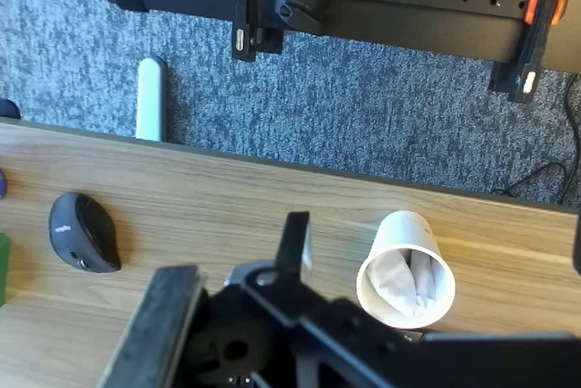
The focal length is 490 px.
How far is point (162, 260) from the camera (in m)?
0.594
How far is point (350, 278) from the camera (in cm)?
57.3
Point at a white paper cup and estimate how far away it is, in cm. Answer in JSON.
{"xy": [403, 232], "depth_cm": 47.2}
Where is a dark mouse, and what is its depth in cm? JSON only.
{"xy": [82, 229], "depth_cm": 54.5}
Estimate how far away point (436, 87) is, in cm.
120.2
